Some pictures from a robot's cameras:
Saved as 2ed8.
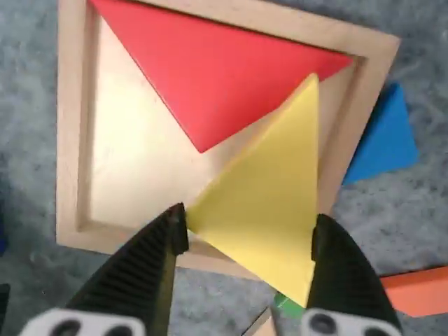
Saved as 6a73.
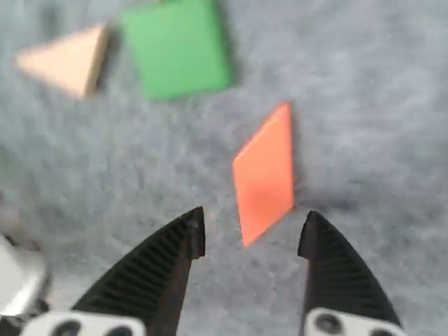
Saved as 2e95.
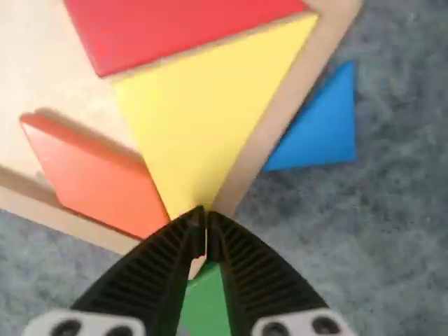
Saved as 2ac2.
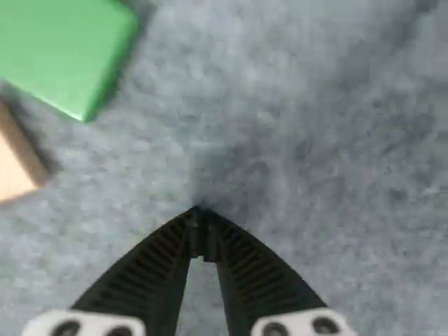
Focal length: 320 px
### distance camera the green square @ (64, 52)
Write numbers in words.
Ninety-nine millimetres

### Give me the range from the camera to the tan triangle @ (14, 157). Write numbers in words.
One hundred fourteen millimetres

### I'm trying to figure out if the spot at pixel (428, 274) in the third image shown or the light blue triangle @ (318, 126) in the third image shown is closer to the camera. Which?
The light blue triangle @ (318, 126) in the third image shown

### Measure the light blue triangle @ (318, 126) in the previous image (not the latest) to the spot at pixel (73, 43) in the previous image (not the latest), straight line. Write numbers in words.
Ninety-one millimetres

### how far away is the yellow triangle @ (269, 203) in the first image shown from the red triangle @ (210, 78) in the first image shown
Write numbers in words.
Fifty-four millimetres

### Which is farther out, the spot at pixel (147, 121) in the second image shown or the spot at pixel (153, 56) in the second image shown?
The spot at pixel (147, 121) in the second image shown

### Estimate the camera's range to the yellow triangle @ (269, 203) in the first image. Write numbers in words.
One hundred twenty-two millimetres

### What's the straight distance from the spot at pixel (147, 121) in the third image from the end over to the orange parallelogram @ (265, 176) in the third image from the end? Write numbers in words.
Sixty-four millimetres

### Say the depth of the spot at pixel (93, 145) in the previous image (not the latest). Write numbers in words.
One hundred twenty-three millimetres

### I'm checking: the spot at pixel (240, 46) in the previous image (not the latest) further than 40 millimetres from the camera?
Yep

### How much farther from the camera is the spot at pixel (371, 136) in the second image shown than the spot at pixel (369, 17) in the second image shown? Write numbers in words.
Twenty-four millimetres

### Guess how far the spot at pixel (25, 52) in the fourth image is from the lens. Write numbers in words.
One hundred millimetres

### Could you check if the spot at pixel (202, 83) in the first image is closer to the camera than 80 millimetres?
Nope

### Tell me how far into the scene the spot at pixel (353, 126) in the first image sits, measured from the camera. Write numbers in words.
One hundred thirty millimetres

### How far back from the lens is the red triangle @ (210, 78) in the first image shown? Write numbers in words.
One hundred twenty-five millimetres

